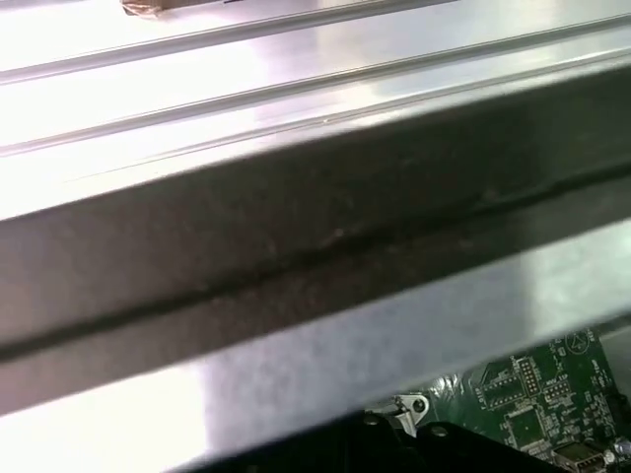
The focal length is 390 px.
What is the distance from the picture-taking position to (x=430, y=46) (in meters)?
0.22

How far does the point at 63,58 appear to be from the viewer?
0.20m

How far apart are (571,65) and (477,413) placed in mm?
206

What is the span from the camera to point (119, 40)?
20.2cm

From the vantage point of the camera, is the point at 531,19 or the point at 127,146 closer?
the point at 127,146

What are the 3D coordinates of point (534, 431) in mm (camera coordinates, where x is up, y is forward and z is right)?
(-87, 176, 101)

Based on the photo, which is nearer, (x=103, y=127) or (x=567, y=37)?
(x=103, y=127)

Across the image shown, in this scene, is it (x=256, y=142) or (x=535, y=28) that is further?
(x=535, y=28)

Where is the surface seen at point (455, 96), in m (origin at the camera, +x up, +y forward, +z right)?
(0.080, 0.215, 0.079)

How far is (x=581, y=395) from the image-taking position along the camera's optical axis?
18.1cm

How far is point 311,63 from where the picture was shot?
21.2 cm

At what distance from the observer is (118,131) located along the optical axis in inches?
7.66

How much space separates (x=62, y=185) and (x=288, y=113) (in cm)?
11.7

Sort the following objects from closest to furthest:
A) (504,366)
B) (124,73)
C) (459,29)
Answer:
1. (504,366)
2. (124,73)
3. (459,29)

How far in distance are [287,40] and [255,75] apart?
0.03 metres

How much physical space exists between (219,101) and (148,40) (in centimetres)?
5.0

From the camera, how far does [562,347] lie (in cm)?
18.4

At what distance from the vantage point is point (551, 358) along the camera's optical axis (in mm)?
183

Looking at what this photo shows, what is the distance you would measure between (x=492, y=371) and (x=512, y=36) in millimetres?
189

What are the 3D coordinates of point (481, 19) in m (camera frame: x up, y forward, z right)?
(0.130, 0.227, 0.099)

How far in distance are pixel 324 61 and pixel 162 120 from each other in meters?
0.09

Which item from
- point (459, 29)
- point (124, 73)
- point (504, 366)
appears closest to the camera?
point (504, 366)

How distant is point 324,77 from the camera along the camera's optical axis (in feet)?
0.69
